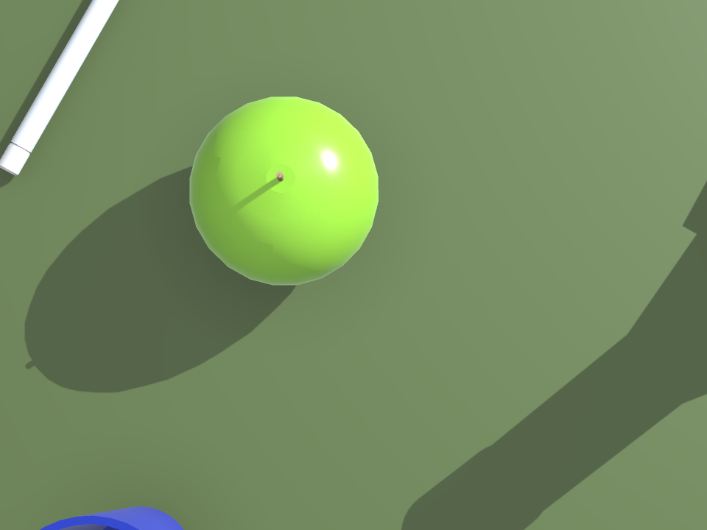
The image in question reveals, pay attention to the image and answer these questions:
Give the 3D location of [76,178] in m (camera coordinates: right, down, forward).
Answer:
(-0.127, -0.040, 0.552)

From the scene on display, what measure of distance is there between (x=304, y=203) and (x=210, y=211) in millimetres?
40

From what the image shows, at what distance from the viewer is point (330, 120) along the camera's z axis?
494 millimetres

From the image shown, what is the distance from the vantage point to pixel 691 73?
560mm

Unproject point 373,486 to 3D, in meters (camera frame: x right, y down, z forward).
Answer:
(0.009, 0.100, 0.543)

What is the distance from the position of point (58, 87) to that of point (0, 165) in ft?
0.14

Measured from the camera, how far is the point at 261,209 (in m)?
0.48

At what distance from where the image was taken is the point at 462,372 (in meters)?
0.55

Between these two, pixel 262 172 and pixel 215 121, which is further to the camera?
pixel 215 121

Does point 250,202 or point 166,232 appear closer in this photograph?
point 250,202

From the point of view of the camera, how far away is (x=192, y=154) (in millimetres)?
553

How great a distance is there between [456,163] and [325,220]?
0.10 meters

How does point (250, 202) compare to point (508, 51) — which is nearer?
point (250, 202)

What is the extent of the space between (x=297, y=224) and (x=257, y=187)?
0.071 ft

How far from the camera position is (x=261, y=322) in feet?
1.80

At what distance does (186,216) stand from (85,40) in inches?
3.62

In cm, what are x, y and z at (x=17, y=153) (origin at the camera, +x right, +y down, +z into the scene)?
(-15.1, -5.0, 54.2)

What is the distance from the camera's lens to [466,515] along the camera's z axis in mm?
543

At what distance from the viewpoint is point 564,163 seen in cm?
55.6

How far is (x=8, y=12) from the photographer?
21.94 inches

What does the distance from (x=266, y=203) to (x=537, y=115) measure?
150 mm
